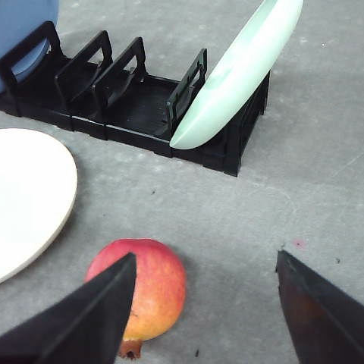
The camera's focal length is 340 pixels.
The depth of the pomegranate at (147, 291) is 23.9 cm.
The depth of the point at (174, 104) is 35.9 cm.
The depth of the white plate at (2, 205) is 38.8 cm.
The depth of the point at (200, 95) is 41.8 cm.
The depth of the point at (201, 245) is 33.1 cm.
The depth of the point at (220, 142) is 36.9 cm.
